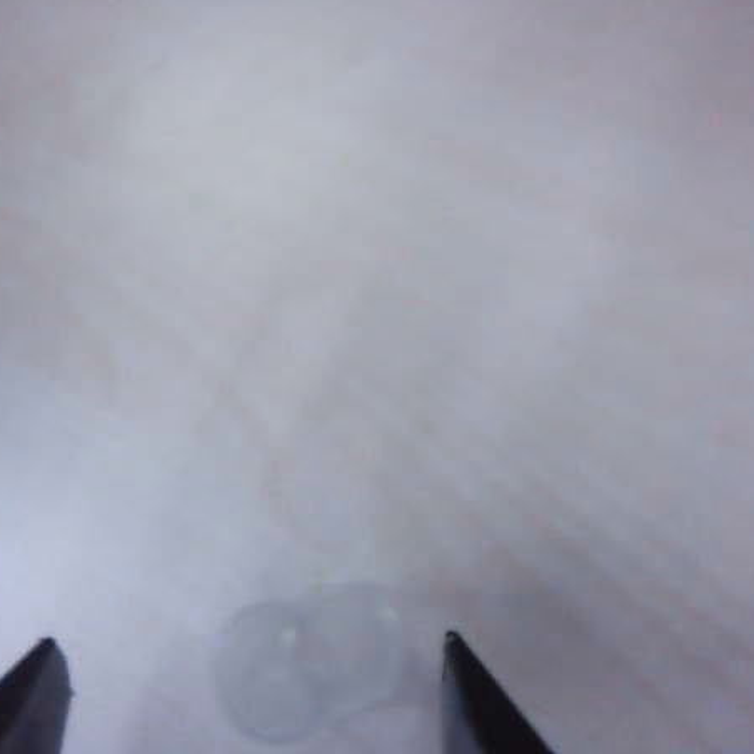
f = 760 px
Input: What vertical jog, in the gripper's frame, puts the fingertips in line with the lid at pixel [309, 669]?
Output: 4.0 centimetres down.
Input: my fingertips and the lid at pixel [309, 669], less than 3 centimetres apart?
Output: Nope.
